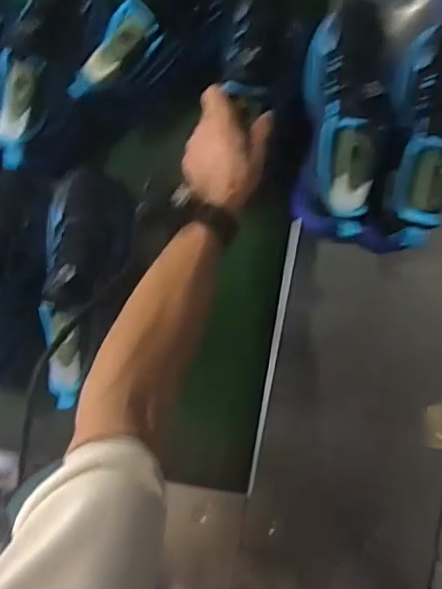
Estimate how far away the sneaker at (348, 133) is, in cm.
59.3
